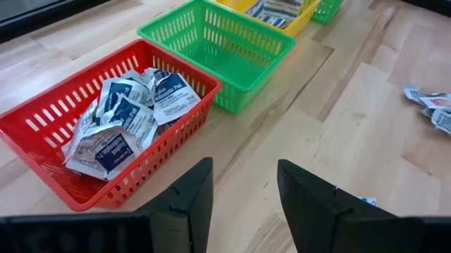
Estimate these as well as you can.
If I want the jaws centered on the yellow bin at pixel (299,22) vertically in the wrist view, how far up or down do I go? up 8.7 centimeters
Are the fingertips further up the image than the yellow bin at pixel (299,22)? no
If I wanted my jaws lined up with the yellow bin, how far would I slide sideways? right 8.9 centimeters
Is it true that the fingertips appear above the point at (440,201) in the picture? yes
